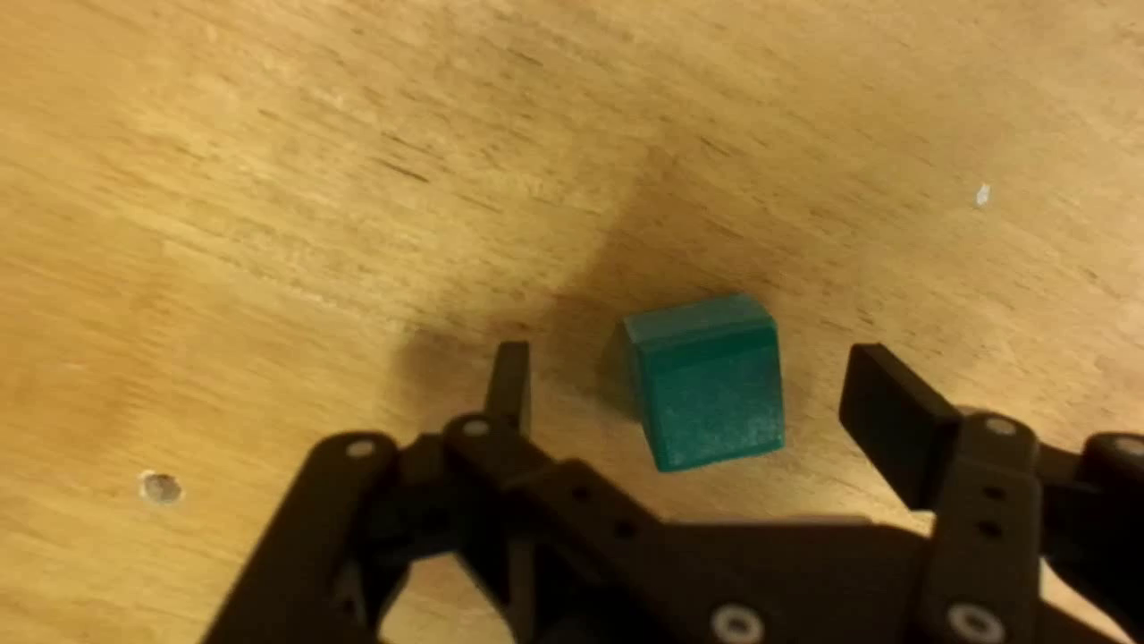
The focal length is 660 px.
Operator: More than 90 mm wide: is that true of the green block?
Robot: Nope.
Operator: the depth at the green block?
Robot: ~155 mm.
